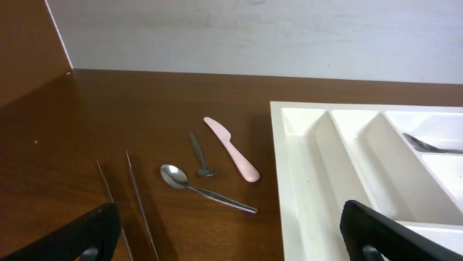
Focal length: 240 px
**Question:** If the image were cropped to keep only x >= width / 2, would the thin metal utensil at (108, 191) be cut out?
**Answer:** yes

**Question:** Rotate the picture 90 degrees clockwise: which edge, bottom or top, is the thin metal utensil at (108, 191) now closer to?
**Answer:** top

